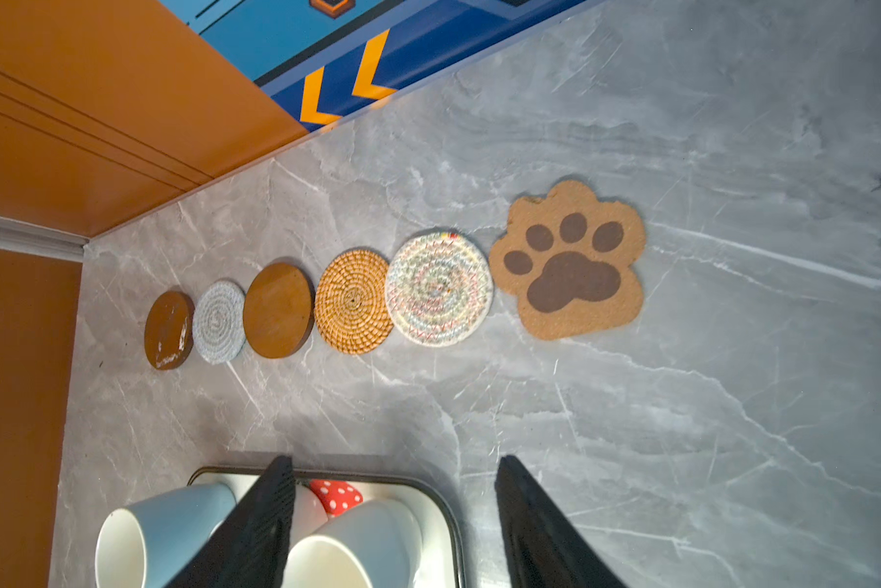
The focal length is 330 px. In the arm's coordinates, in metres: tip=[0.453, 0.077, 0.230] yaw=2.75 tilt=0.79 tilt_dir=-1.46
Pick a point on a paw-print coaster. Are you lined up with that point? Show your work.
Paw-print coaster: at (571, 260)
Going straight down, the gripper lands at: (505, 395)
Error right in the picture ≈ 0.061 m
Error up in the picture ≈ 0.103 m
Picture right, in the arm's axes = (cos(yaw), sin(yaw)) = (cos(2.75), sin(2.75)) = (-0.924, 0.382)
Picture up, in the arm's axes = (-sin(yaw), cos(yaw)) = (-0.382, -0.924)
Move = error right · picture right + error up · picture up = 0.061 · (-0.924, 0.382) + 0.103 · (-0.382, -0.924) = (-0.096, -0.072) m
New position = tip + move = (0.453, 0.077) + (-0.096, -0.072) = (0.357, 0.005) m
Length of the move = √((-0.096)² + (-0.072)²) = 0.120 m
Lined up (within 0.02 m)? 0.120 ≥ 0.02, so no
